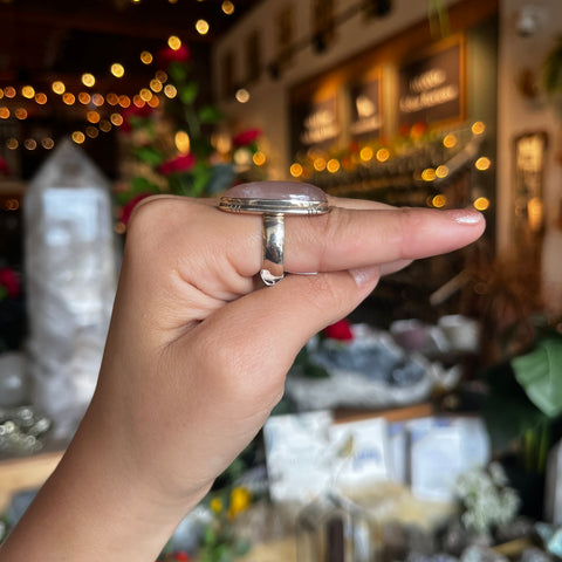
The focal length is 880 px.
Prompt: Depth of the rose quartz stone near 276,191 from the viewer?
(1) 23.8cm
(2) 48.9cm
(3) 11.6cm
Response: 1

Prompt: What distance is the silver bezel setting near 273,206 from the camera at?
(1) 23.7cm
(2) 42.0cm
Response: 1

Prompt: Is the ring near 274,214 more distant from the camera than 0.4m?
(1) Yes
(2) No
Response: 2

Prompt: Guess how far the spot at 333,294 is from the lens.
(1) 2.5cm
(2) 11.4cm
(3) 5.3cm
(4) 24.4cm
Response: 4

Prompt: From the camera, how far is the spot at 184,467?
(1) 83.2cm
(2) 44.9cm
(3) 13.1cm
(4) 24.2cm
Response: 4

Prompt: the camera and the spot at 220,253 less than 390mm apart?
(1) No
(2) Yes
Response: 2

